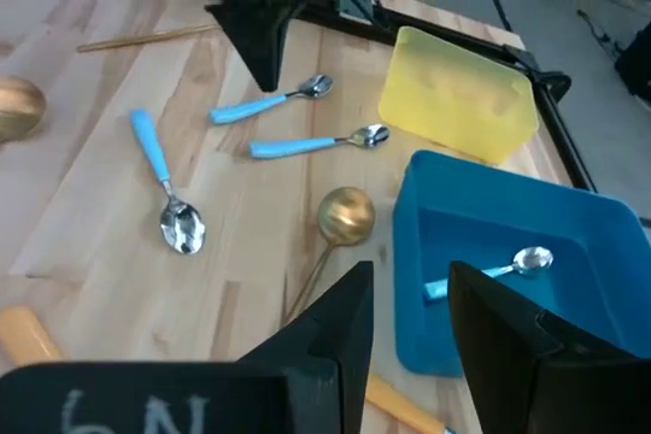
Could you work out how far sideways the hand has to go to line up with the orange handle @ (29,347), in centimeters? Just about 21.5 cm to the left.
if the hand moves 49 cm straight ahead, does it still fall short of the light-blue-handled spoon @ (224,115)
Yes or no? no
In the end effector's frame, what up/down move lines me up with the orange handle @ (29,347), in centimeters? Move 9.7 cm down.
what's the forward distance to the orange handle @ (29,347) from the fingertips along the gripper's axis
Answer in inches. 3.4 in in the pointing direction.
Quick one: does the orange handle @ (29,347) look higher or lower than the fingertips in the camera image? The orange handle @ (29,347) is lower in the camera image.
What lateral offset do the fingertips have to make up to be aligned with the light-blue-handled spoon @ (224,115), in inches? Maybe 6.5 in to the left.
